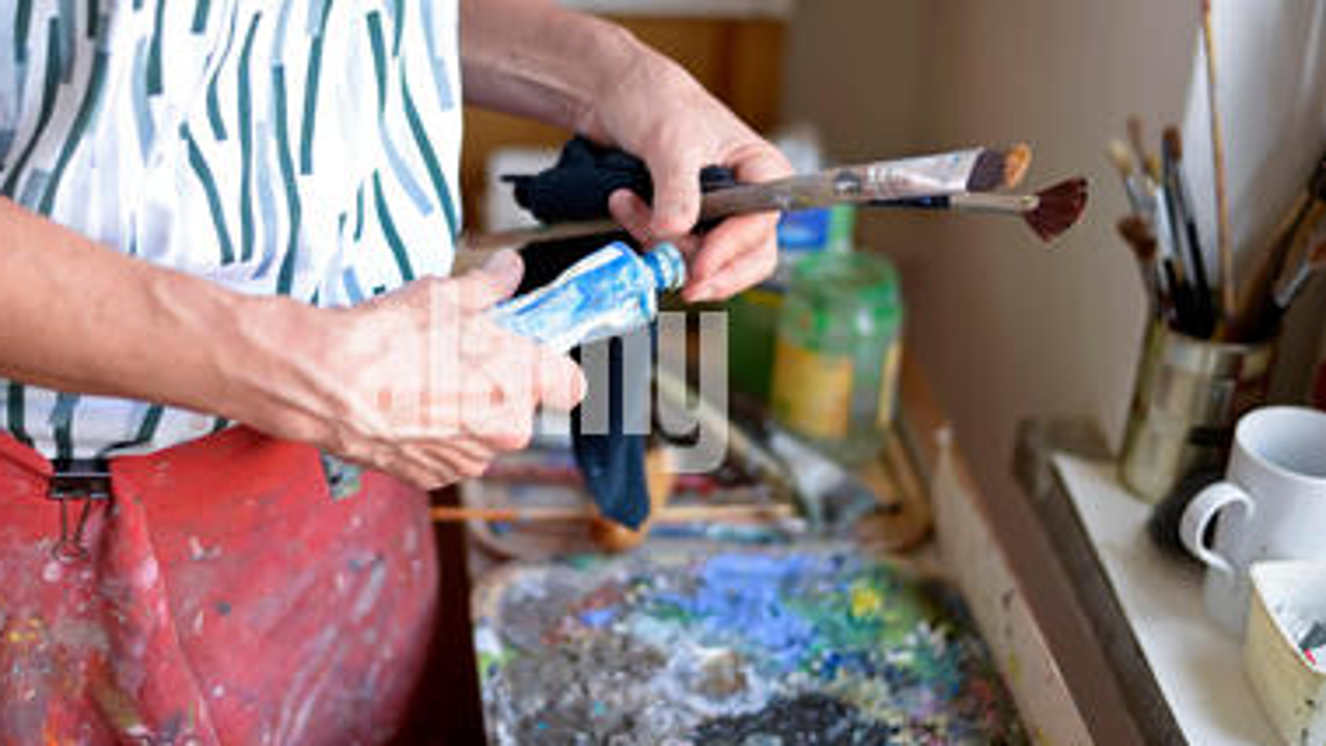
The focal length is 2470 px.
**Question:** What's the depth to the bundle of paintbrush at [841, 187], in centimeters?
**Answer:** 111.3 centimeters

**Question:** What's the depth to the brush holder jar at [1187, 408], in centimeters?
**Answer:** 129.7 centimeters

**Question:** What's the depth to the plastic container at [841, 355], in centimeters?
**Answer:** 151.3 centimeters

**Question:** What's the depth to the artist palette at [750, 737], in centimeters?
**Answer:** 127.1 centimeters

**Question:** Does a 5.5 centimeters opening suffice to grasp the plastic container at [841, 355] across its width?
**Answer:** No

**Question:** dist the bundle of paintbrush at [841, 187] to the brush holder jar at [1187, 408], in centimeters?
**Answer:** 29.2 centimeters

